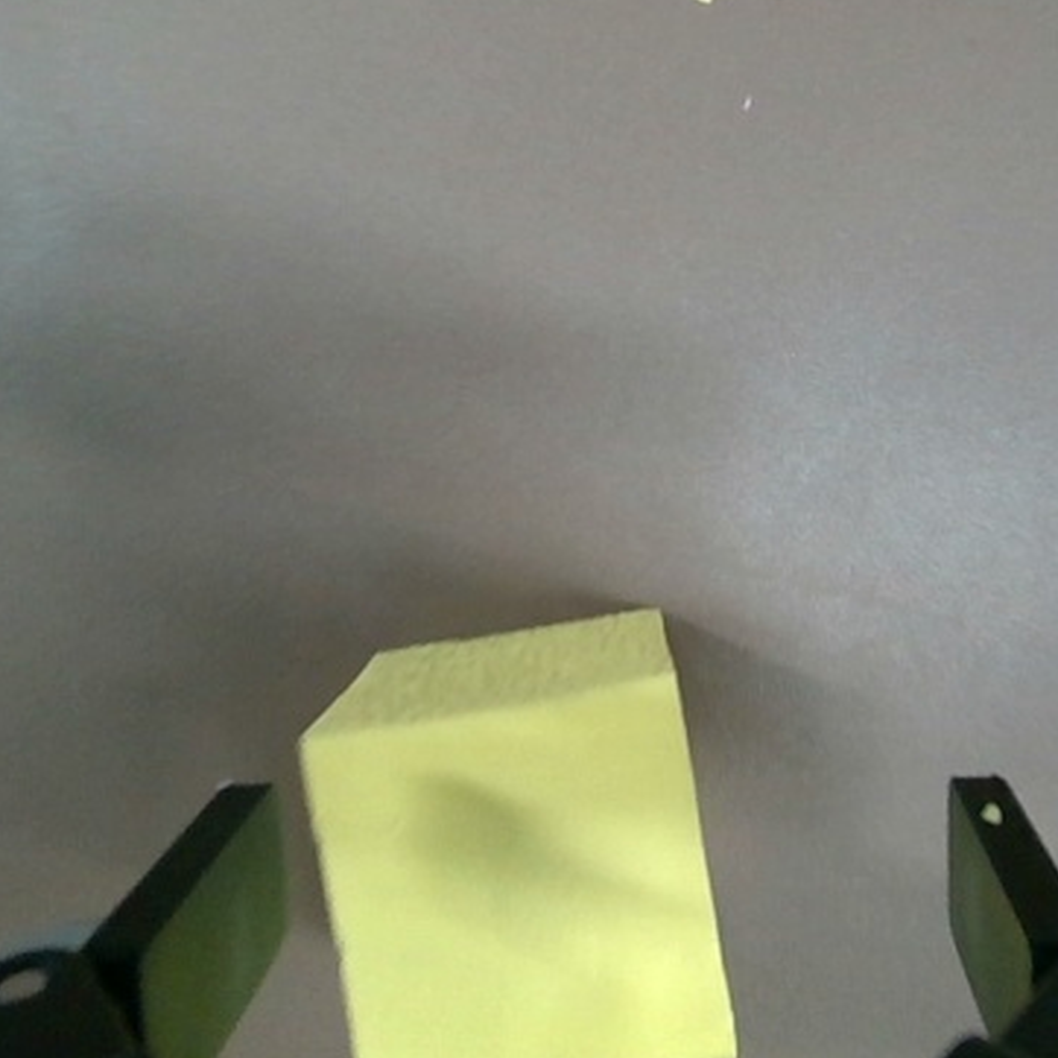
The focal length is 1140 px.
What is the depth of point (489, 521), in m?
0.24
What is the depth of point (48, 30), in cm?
23.2
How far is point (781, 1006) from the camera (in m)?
0.24
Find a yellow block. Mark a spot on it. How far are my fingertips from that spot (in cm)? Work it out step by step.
Where the fingertips would meet: at (619, 796), depth ~ 16.4 cm
Yellow block: at (501, 781), depth ~ 17.6 cm
Ahead = object depth - fingertip depth = 17.6 - 16.4 = 1.2 cm
Right of the fingertips ~ -1.9 cm
Down from the fingertips ~ 0.2 cm
Total distance = sqrt(ahead**2 + right**2 + down**2) = sqrt(1.2**2 + (-1.9)**2 + 0.2**2) = 2.3 cm
